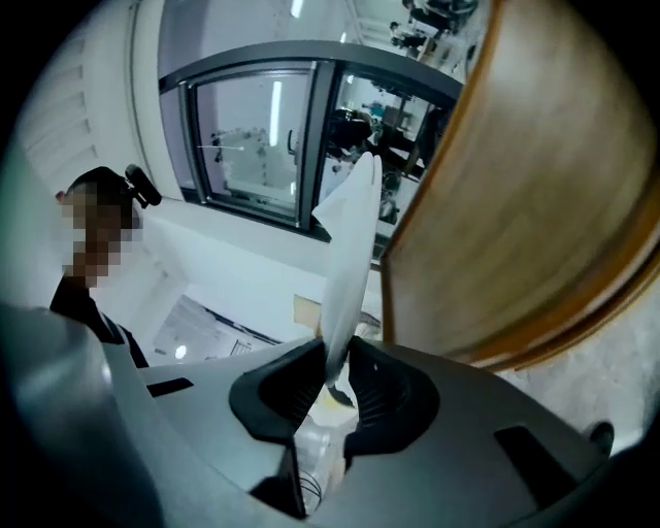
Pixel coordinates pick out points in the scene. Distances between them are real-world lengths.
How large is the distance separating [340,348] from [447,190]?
0.813ft

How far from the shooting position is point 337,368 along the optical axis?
98 millimetres

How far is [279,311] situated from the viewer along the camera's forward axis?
1.34 meters

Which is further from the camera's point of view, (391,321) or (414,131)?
(414,131)

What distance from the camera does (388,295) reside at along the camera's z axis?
12.70 inches

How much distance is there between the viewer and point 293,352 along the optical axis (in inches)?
3.14

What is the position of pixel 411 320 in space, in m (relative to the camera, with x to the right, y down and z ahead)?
(0.122, 0.094, 0.220)

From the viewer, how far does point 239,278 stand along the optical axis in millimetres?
1061

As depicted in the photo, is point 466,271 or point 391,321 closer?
point 466,271

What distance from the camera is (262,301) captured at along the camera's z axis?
126.2cm

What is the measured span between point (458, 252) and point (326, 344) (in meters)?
0.17

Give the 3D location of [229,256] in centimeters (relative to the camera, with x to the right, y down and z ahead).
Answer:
(-65.6, -2.6, 87.0)

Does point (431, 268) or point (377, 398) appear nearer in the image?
point (377, 398)

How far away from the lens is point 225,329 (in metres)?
4.83

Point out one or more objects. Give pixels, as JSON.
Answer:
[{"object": "slipper", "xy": [350, 246]}]

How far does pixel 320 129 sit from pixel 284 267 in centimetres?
68.3

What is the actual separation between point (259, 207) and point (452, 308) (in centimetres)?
108.3

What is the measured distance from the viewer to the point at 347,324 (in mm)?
98
